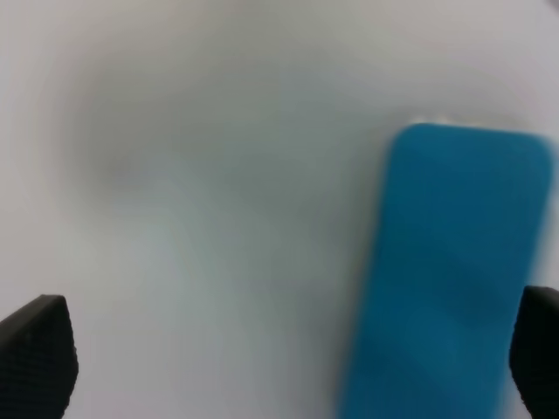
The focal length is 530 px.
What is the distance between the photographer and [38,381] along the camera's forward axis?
0.103 meters

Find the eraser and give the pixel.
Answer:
(445, 271)

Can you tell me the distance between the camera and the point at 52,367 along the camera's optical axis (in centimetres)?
10.9

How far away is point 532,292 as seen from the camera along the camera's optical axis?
0.113 metres

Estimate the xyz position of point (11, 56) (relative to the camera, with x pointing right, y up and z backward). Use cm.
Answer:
(-12.7, 7.3, -25.3)

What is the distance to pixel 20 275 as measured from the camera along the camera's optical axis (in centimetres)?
24.4

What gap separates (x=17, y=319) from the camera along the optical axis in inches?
4.10

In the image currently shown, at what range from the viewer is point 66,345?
0.117 metres

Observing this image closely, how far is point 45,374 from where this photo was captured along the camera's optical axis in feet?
0.348

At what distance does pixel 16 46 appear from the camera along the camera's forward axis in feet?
0.830

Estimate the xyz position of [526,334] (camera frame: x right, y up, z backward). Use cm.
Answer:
(5.2, -2.7, -11.5)
